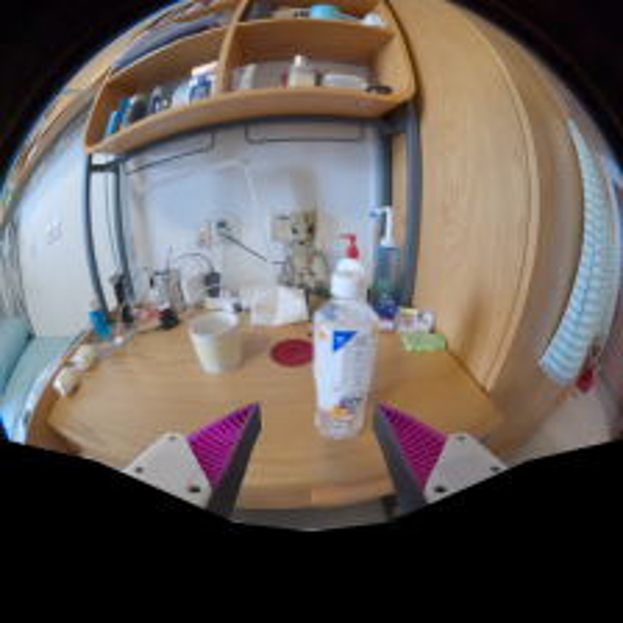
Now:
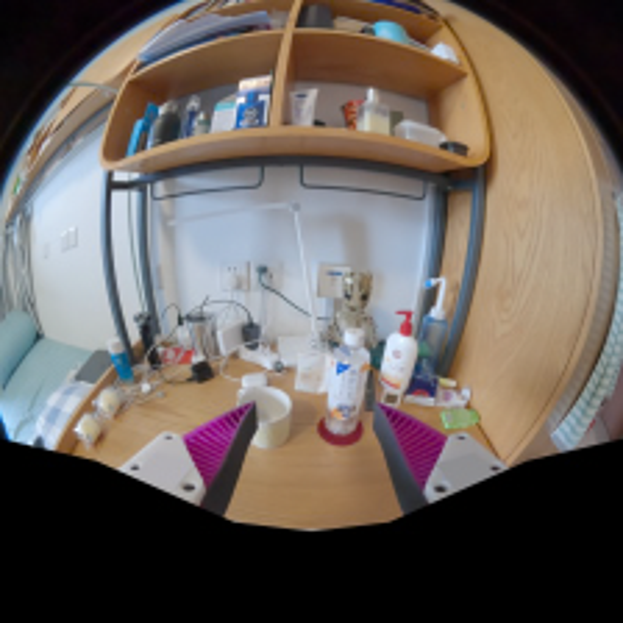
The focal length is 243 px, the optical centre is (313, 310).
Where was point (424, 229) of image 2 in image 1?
[371, 172]
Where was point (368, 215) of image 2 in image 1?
[315, 164]
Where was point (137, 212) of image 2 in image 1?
[113, 190]
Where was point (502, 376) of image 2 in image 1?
[459, 289]
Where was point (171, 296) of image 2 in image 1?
[143, 262]
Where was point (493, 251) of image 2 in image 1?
[431, 173]
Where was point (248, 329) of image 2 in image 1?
[210, 277]
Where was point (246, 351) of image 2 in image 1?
[209, 300]
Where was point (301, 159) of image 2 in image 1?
[246, 121]
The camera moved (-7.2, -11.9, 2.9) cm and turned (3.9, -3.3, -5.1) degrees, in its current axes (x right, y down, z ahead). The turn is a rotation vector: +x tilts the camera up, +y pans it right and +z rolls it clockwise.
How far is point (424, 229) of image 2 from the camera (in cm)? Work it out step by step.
Match in image 1: (371, 172)
Lens distortion: too large to triangulate
Estimated depth ≈ 62.1 cm
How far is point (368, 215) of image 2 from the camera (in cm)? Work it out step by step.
Match in image 1: (315, 164)
Lens distortion: too large to triangulate
Estimated depth ≈ 60.6 cm
